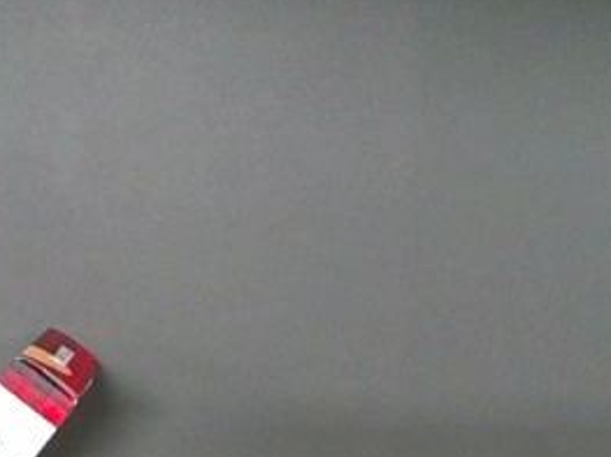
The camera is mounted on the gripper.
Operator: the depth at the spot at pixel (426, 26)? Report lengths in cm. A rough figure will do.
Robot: 56 centimeters
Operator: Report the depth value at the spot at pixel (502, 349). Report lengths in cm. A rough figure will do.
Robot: 57 centimeters
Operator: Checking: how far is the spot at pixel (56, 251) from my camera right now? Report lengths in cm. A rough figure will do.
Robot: 54 centimeters
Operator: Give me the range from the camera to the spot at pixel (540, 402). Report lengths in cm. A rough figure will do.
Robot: 58 centimeters
